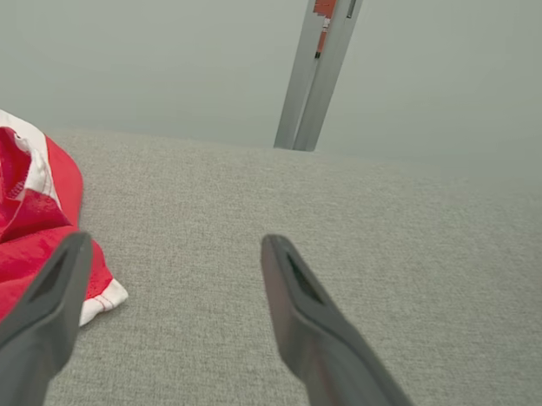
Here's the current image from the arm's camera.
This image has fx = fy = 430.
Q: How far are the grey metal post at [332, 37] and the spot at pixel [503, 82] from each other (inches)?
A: 11.7 in
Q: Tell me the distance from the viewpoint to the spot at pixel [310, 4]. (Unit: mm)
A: 683 mm
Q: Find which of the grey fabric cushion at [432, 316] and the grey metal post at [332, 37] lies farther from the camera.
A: the grey metal post
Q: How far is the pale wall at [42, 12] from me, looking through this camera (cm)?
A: 60.2 cm
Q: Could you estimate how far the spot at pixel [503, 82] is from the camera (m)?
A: 0.803 m
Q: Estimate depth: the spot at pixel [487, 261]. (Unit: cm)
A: 34.1 cm
